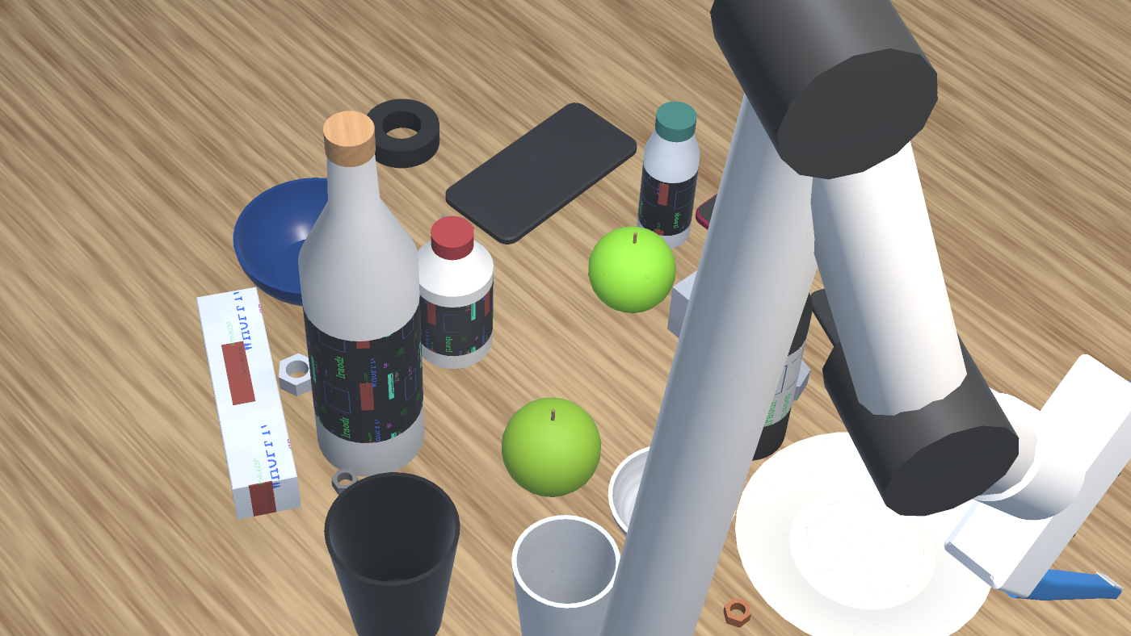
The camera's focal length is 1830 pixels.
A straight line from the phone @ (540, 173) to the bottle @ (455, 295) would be 21.7 cm long.
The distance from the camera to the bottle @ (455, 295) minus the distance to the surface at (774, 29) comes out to 71.7 cm.
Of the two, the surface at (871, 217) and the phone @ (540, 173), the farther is the phone @ (540, 173).
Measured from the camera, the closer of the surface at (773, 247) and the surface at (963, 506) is the surface at (773, 247).
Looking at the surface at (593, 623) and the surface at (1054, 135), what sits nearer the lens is the surface at (593, 623).
